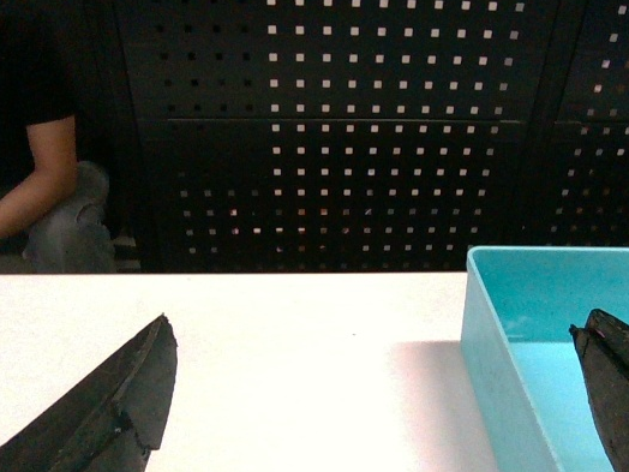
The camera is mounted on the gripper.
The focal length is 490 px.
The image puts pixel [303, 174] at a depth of 0.762 meters.
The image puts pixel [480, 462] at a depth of 0.341 meters.
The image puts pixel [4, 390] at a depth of 0.406 meters.
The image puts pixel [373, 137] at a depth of 0.735 meters.
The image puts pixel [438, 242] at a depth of 0.837 meters.
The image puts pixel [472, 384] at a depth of 0.397 meters.
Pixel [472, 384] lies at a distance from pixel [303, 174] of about 0.450 meters.
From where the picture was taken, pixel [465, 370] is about 0.412 meters away.
